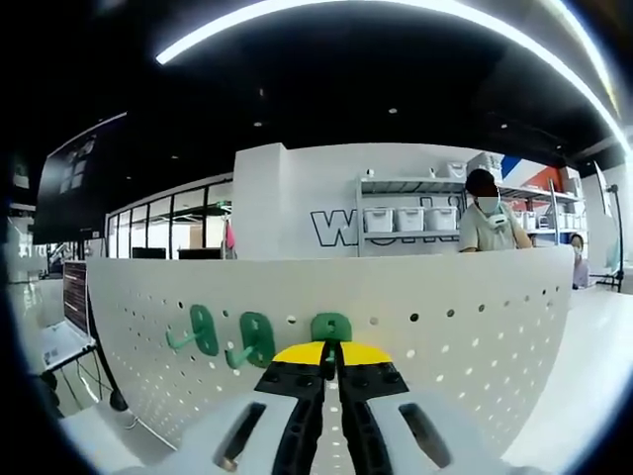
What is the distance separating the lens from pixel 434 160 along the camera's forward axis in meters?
2.424

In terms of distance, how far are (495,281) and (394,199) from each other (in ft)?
8.569

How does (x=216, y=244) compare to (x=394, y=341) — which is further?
(x=216, y=244)

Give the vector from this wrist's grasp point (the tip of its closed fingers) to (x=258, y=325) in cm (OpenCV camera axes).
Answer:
(-5.7, 0.0, 0.1)

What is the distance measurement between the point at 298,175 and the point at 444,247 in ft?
6.889

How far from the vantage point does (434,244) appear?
2.285 meters

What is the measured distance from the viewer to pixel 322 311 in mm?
123

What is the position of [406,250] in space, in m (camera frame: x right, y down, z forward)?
(0.942, 0.092, 2.341)

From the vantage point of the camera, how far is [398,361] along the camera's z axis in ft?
0.382

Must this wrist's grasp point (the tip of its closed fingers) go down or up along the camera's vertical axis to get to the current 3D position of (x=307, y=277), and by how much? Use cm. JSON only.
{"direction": "up", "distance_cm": 3.5}

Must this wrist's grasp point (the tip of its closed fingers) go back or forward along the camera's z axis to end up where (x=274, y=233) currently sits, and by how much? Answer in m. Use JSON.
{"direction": "forward", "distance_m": 2.355}

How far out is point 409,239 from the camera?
7.667 feet

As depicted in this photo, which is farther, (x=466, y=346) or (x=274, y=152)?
(x=274, y=152)

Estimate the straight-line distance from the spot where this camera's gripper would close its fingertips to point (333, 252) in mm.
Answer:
2468

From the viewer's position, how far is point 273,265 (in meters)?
0.127

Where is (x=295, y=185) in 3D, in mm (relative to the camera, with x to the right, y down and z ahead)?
(-420, -766, 2704)

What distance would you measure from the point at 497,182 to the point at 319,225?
7.830ft

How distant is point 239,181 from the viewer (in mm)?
2594

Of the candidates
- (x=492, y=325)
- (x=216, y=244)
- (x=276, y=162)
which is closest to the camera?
(x=492, y=325)

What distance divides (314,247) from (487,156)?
258.6 cm

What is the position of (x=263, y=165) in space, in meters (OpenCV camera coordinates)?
(-0.834, -1.020, 2.551)

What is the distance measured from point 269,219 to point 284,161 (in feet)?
2.693

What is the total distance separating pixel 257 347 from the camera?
0.128 m

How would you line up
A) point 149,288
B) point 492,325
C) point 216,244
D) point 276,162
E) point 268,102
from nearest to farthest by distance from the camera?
1. point 492,325
2. point 149,288
3. point 268,102
4. point 276,162
5. point 216,244

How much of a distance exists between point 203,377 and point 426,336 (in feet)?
0.619

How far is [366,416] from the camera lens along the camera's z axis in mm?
48

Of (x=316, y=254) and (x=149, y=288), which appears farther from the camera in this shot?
(x=316, y=254)
